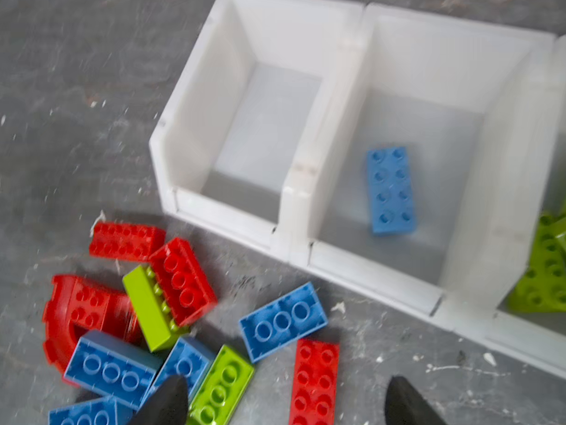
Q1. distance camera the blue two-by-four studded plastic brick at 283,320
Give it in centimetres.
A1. Looks like 24.4 centimetres.

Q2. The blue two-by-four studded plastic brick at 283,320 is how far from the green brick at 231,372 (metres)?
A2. Close to 0.059 metres.

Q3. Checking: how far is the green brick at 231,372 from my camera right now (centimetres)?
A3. It's about 25.0 centimetres away.

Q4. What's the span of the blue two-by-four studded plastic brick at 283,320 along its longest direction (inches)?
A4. I'd put the blue two-by-four studded plastic brick at 283,320 at 2.5 inches.

